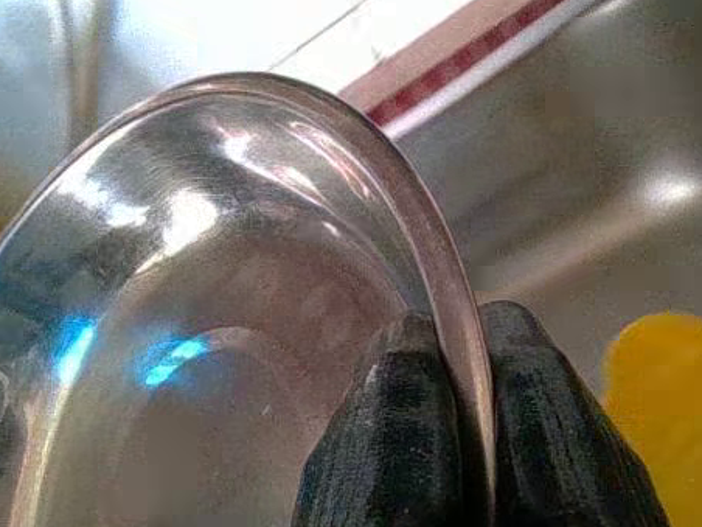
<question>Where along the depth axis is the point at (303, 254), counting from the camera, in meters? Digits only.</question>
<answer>0.144</answer>
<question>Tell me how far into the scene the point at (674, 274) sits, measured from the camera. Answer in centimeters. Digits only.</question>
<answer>33.2</answer>
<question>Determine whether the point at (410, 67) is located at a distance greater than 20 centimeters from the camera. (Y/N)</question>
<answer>Y</answer>
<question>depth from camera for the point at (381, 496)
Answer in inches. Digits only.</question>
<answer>2.3</answer>
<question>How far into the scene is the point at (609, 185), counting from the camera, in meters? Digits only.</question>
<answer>0.352</answer>
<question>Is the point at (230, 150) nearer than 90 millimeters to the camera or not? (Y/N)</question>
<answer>N</answer>
